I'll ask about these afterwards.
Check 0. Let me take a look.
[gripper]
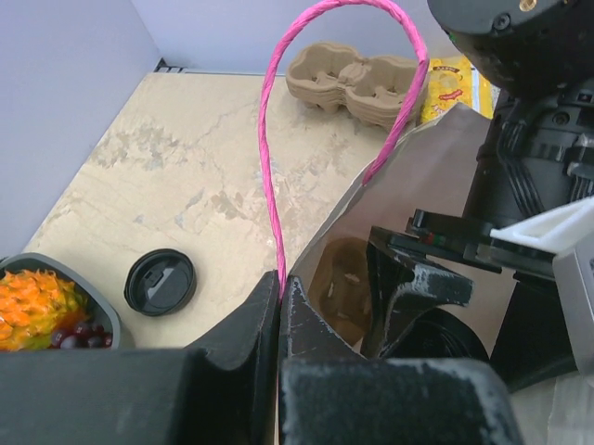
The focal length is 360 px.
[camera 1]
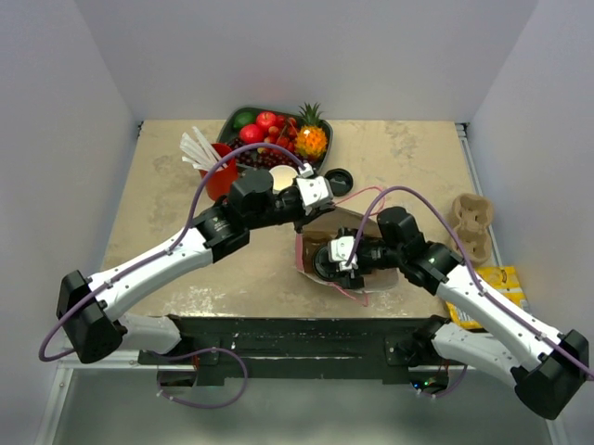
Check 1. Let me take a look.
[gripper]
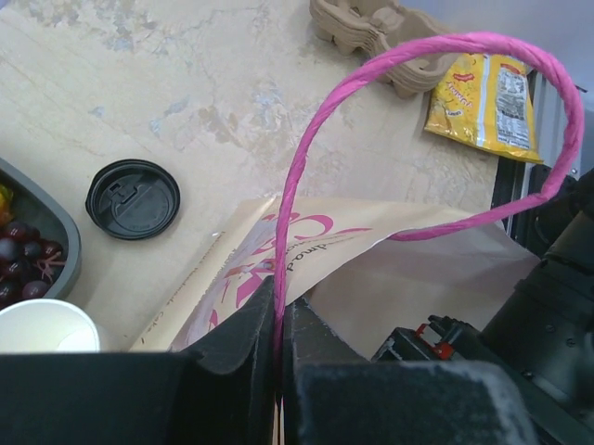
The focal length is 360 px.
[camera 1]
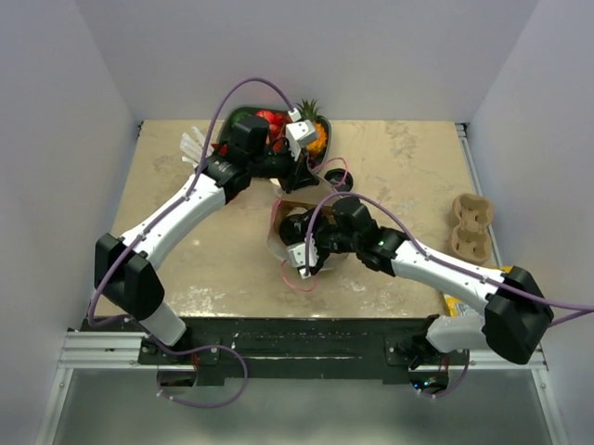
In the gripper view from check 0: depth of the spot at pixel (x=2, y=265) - 19.0 inches
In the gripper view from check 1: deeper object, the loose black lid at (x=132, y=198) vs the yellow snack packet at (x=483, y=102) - the yellow snack packet
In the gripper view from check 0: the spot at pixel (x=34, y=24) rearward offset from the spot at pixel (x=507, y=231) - 16.2 inches
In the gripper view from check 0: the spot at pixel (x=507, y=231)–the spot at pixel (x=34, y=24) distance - 27.8 inches
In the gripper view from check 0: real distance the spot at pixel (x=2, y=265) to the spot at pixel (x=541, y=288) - 23.8 inches
